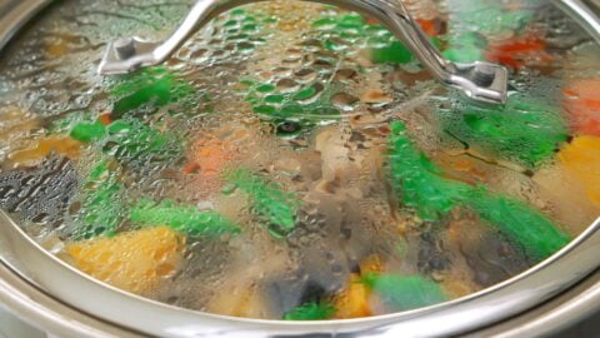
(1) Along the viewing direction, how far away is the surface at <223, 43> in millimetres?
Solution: I'd say 541 millimeters.
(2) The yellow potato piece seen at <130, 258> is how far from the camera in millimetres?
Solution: 445 millimeters.
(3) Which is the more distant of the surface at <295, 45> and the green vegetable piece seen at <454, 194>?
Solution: My answer is the surface at <295, 45>.
